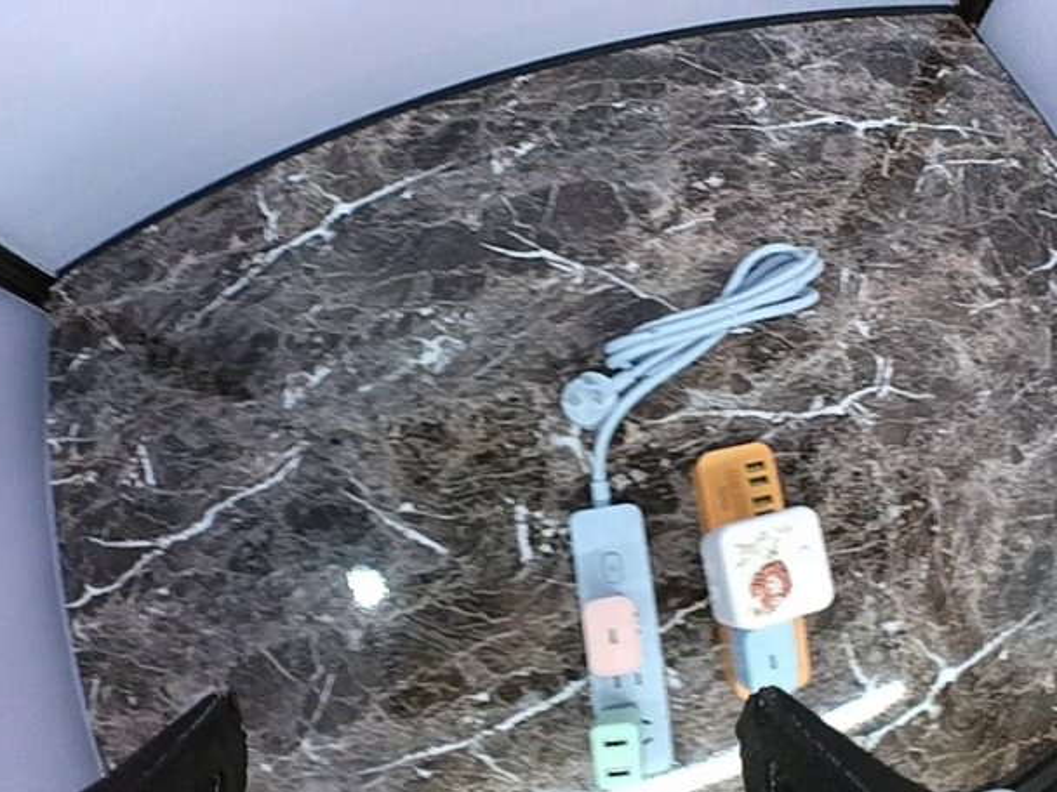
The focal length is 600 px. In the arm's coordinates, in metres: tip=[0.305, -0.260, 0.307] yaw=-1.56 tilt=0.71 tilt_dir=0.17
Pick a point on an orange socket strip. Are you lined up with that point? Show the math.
Orange socket strip: at (737, 485)
Where the gripper would land if it went straight down: (559, 624)
Gap right in the picture ≈ 0.115 m
Gap up in the picture ≈ 0.080 m
Picture right, in the arm's axes = (cos(yaw), sin(yaw)) = (cos(-1.56), sin(-1.56)) = (0.011, -1.000)
Picture up, in the arm's axes = (-sin(yaw), cos(yaw)) = (1.000, 0.011)
Move = gap right × picture right + gap up × picture up = 0.115 × (0.011, -1.000) + 0.080 × (1.000, 0.011) = (0.081, -0.114) m
Goal = tip + move = (0.305, -0.260) + (0.081, -0.114) = (0.386, -0.374) m
Distance to move = √(0.081² + (-0.114)²) = 0.140 m
Lined up (within 0.02 m)? 0.140 ≥ 0.02, so no
